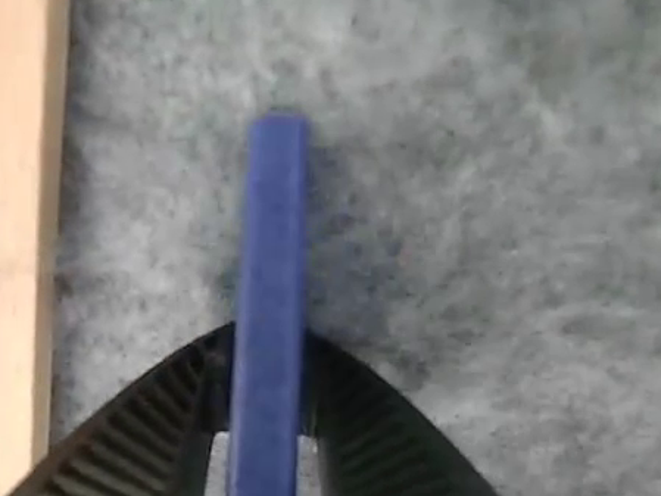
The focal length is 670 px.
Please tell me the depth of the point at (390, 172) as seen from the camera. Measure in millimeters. 105 mm.
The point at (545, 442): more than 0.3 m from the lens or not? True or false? False.
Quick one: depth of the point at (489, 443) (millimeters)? 129 mm.
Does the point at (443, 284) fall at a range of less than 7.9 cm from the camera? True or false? False.
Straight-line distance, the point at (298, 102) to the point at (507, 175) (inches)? 1.4 in.
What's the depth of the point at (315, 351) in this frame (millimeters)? 116 mm.
